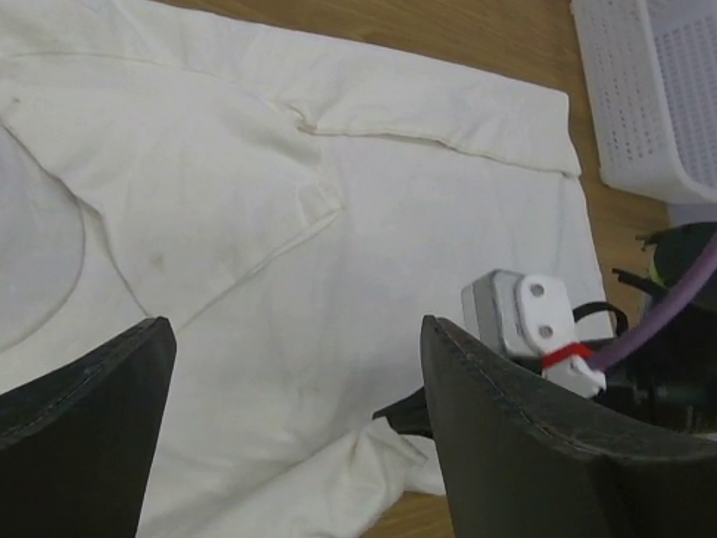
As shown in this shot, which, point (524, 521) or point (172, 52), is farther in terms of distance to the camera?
point (172, 52)

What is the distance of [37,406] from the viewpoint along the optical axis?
8.5 centimetres

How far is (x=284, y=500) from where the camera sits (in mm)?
382

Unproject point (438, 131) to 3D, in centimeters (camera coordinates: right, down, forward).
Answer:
(7.4, -12.9, 54.9)

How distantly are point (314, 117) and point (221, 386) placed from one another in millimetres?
222

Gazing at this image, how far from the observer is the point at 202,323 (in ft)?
1.221

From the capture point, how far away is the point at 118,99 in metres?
0.358

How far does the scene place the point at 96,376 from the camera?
0.322 ft

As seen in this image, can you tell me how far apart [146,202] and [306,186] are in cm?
12.8

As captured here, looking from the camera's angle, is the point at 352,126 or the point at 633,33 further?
the point at 633,33

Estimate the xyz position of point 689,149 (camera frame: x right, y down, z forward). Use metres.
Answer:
(0.471, -0.170, 0.847)

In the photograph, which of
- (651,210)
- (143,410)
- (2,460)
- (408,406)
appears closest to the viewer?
(2,460)

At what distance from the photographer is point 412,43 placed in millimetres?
567

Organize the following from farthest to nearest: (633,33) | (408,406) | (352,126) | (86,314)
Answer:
(633,33), (352,126), (408,406), (86,314)

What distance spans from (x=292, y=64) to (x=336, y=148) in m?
0.075

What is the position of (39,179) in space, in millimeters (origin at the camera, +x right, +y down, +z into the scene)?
(-188, -53, 324)

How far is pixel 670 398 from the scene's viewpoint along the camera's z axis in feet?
1.018

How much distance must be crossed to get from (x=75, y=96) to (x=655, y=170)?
602mm

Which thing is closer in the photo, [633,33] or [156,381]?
[156,381]

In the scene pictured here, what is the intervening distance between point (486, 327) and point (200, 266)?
0.656 feet

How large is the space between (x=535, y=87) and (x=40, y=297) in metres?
0.573

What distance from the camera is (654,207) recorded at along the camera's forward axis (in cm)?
81.5

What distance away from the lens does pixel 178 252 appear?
1.212ft
